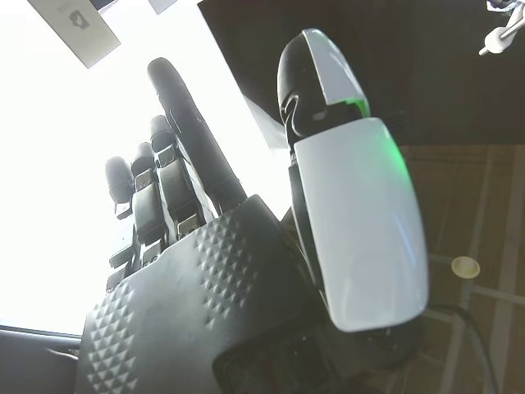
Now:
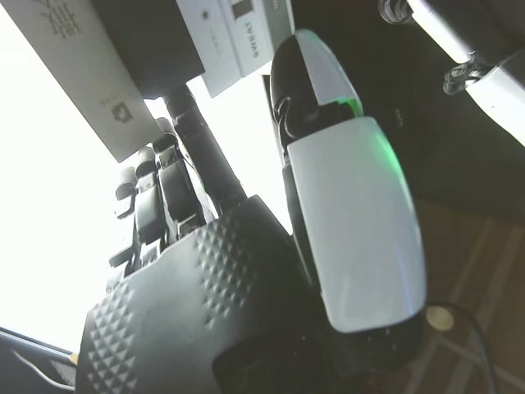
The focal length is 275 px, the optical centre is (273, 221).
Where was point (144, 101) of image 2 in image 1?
[97, 8]
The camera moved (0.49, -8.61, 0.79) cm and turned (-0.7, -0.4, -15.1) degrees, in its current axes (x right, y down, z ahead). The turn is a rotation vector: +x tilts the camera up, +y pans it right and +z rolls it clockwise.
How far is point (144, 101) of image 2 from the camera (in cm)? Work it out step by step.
Match in image 1: (97, 8)
Lens distortion: too large to triangulate
Depth ≈ 15.1 cm
